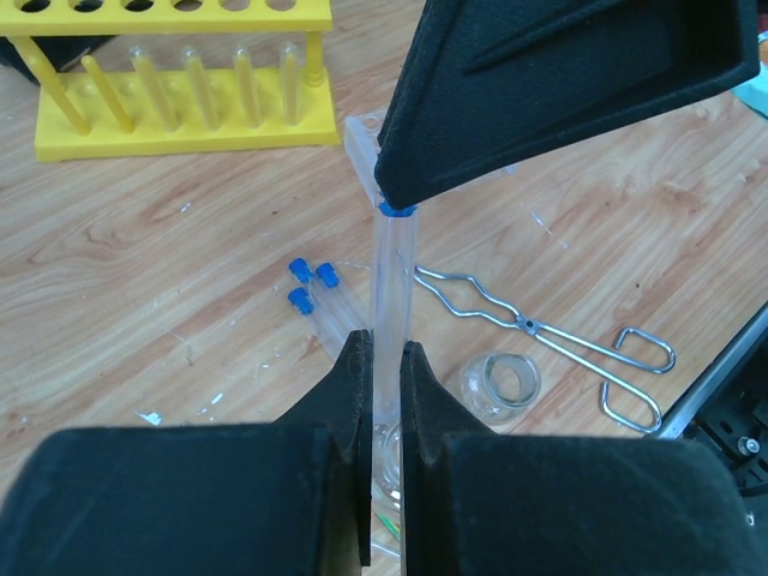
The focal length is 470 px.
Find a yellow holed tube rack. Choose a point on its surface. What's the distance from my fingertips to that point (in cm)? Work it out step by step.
Where the fingertips would meet: at (389, 350), depth ≈ 14.9 cm
Yellow holed tube rack: at (148, 111), depth ≈ 37.4 cm
Forward = object depth - fingertip depth = 37.4 - 14.9 = 22.5 cm
Right of the fingertips ≈ -19.5 cm
Down from the fingertips ≈ -16.5 cm
Total distance = √(forward² + right² + down²) = √(22.5² + (-19.5)² + (-16.5)²) = 34.0 cm
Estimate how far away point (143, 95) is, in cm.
37.8
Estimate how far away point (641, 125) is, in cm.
45.9
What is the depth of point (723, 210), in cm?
43.3
